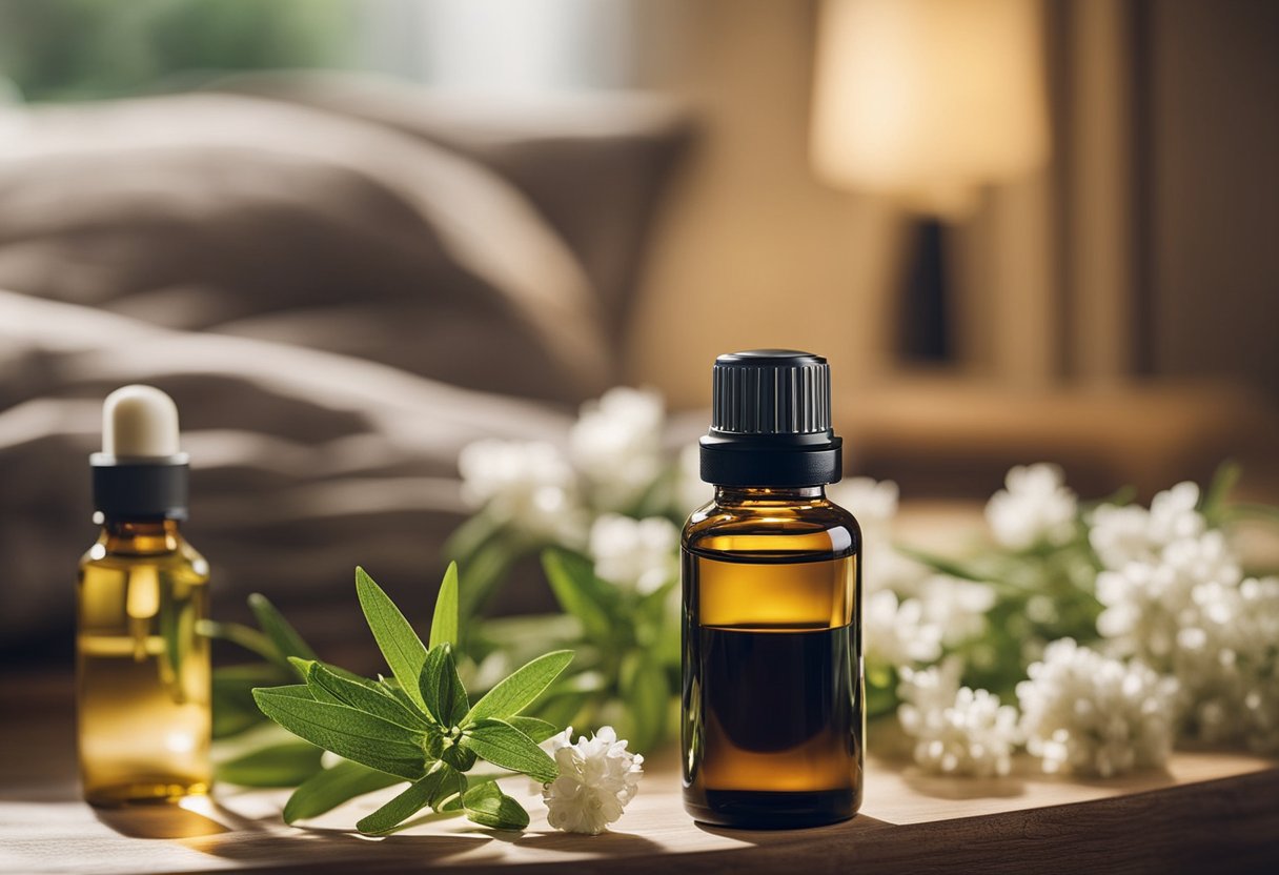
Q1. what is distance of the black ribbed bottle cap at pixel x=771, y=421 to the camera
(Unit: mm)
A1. In camera coordinates, the black ribbed bottle cap at pixel x=771, y=421 has a depth of 313 mm.

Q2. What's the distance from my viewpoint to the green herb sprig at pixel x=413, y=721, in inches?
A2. From the viewpoint of this photo, the green herb sprig at pixel x=413, y=721 is 12.4 in away.

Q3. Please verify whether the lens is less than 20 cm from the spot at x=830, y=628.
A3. no

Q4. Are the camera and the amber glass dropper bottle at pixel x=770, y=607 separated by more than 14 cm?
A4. yes

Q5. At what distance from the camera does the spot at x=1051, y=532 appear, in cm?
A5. Looking through the camera, the spot at x=1051, y=532 is about 41.7 cm away.

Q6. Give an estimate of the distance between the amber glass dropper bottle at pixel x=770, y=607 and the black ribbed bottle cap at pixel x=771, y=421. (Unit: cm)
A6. The estimated distance from the black ribbed bottle cap at pixel x=771, y=421 to the amber glass dropper bottle at pixel x=770, y=607 is 2.8 cm.

